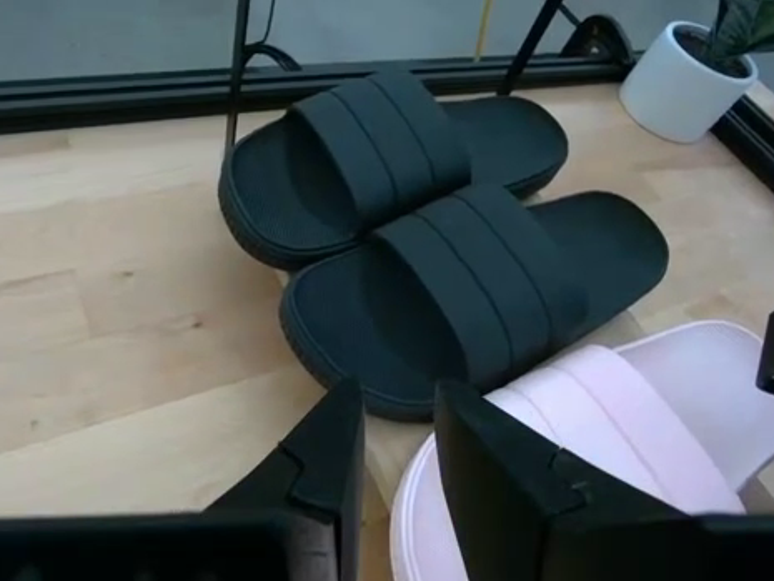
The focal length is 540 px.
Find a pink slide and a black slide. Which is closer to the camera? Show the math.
Pink slide: at (651, 405), depth ≈ 21.5 cm
Black slide: at (485, 280), depth ≈ 23.8 cm
Comparison: 21.5 < 23.8
Closer to the camera: pink slide
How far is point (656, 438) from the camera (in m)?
0.208
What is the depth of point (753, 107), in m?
0.600
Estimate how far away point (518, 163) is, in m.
0.316
